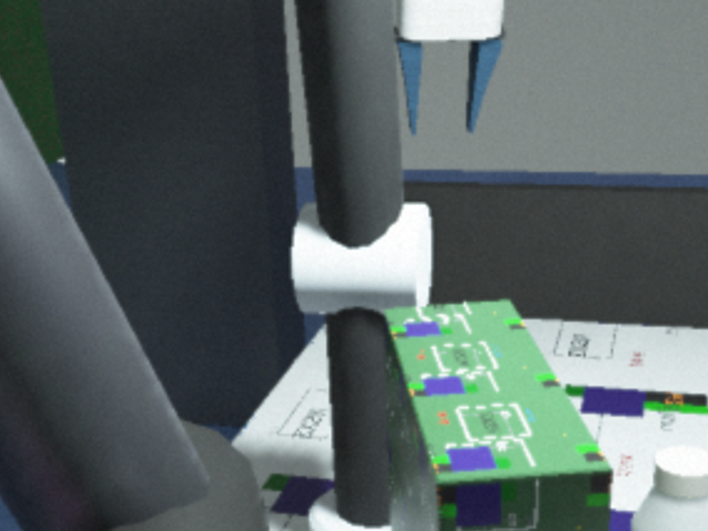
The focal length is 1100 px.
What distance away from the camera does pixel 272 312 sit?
8.175 ft

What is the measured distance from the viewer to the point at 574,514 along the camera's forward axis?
0.387 m

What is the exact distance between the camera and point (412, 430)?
44.4cm

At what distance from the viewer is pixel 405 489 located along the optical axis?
489 millimetres

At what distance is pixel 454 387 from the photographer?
449 mm
